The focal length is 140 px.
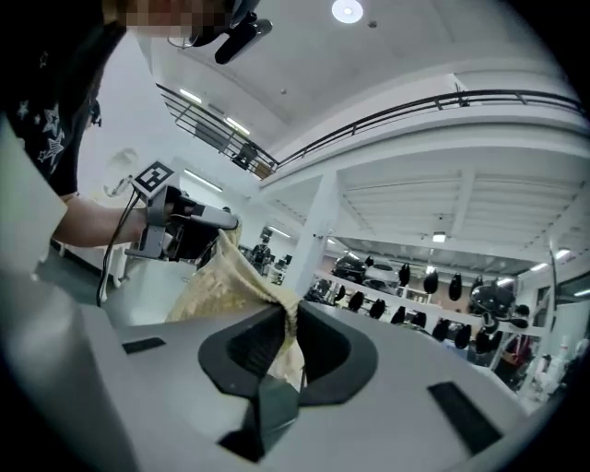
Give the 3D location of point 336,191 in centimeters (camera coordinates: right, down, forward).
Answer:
(50.2, -52.0, 163.3)

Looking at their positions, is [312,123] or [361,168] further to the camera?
[312,123]

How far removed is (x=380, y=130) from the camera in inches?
45.43

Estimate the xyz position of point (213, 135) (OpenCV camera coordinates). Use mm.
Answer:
(-2116, -2529, 2822)

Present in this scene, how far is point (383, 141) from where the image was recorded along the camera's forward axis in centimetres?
120.7

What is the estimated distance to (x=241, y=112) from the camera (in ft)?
14.15

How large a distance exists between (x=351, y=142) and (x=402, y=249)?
4.326 ft

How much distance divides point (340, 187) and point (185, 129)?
12.196 feet

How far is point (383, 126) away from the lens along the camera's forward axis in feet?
3.70

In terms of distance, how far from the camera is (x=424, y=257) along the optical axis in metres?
1.05

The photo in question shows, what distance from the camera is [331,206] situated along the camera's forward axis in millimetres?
1581

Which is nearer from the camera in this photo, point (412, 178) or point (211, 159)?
point (412, 178)

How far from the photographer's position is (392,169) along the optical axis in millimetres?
1210

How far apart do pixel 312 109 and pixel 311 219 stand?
406.5cm

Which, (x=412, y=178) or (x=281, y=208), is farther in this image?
(x=281, y=208)

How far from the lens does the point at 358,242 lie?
141.8cm

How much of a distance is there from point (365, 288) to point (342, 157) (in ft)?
5.08

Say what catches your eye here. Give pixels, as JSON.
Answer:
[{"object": "fabric", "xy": [218, 277]}]
